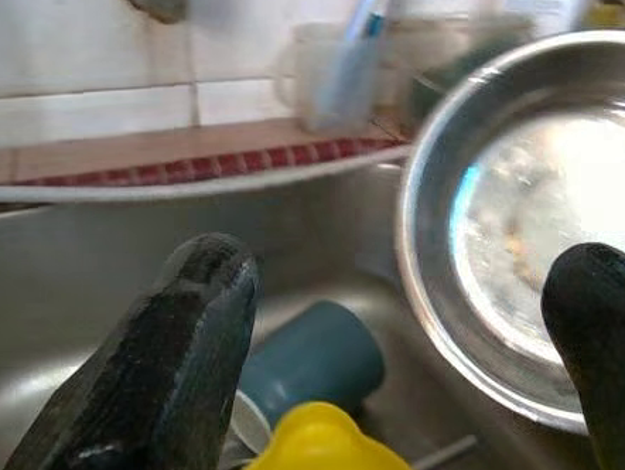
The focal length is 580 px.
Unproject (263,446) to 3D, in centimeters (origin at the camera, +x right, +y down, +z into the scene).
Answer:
(-2.9, 12.8, 35.0)

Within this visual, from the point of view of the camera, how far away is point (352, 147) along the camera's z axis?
447 mm

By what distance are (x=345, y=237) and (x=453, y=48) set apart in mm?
167

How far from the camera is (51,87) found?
419 mm

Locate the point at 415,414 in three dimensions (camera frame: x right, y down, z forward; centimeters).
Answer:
(7.6, 13.2, 41.8)

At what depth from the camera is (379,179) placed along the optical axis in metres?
0.44

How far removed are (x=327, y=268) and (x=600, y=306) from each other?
15.61 inches

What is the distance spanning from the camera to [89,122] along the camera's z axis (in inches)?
17.24

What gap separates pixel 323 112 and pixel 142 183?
147mm

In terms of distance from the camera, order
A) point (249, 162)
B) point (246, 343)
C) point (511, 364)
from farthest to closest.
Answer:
point (249, 162), point (511, 364), point (246, 343)

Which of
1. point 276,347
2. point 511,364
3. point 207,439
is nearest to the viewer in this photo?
point 207,439

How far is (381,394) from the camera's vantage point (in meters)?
0.43

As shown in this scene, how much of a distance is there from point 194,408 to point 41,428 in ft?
0.05

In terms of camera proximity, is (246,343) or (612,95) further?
(612,95)

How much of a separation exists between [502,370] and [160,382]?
16.5 centimetres

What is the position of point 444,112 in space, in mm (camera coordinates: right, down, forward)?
(51, -47, 214)

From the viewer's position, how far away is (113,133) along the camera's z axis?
1.472 ft

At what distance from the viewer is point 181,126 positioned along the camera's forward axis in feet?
1.53

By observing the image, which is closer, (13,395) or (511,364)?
(511,364)

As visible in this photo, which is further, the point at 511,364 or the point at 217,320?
the point at 511,364

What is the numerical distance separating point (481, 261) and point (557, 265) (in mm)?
125

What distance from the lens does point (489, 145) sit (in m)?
0.23

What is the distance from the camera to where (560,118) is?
22.0 cm
